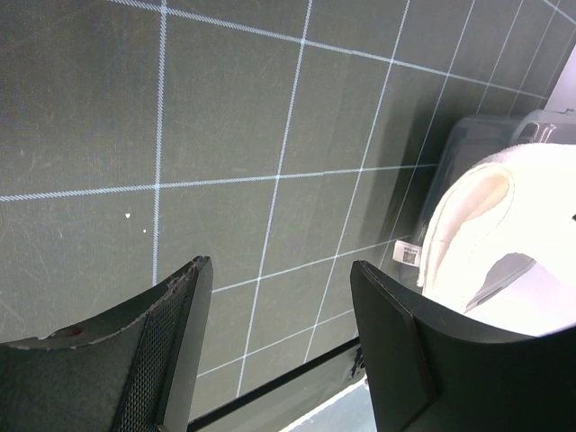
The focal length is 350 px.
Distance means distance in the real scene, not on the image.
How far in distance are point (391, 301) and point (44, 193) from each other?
205mm

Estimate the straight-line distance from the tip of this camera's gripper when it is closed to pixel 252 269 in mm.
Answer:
197

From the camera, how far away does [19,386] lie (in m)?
0.046

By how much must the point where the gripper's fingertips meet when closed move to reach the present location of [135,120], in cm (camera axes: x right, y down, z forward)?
(-9.1, -7.8, 6.6)

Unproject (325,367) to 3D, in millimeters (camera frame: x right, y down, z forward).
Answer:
(56, 229, 539)

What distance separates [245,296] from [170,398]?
261mm

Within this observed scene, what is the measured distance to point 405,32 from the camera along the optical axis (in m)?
0.321

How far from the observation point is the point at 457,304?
37.8 centimetres

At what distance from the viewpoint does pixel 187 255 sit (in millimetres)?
286

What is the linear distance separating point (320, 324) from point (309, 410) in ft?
0.647

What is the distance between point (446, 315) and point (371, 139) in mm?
303

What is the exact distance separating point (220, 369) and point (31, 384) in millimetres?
366

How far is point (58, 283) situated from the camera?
232 millimetres

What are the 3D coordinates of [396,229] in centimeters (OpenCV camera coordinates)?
(14.6, 1.5, 48.0)

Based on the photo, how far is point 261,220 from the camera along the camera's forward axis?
0.318 meters

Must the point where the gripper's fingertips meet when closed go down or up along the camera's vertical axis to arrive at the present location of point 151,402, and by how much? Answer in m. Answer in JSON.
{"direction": "down", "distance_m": 0.025}

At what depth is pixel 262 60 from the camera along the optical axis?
249 mm

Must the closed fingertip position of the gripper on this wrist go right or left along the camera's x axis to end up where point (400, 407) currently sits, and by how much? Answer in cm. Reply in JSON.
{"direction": "right", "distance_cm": 3.1}

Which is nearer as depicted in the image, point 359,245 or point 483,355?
point 483,355

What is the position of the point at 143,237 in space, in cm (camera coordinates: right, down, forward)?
(-10.5, 1.4, 25.5)

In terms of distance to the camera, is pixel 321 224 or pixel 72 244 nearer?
pixel 72 244

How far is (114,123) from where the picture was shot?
0.209 metres

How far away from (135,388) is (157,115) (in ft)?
0.613

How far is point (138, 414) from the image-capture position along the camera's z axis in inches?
2.94

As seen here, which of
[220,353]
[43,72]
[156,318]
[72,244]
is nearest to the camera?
[156,318]

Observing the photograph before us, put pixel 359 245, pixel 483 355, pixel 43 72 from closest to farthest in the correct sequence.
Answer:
pixel 483 355
pixel 43 72
pixel 359 245

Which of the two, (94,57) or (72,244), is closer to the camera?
(94,57)
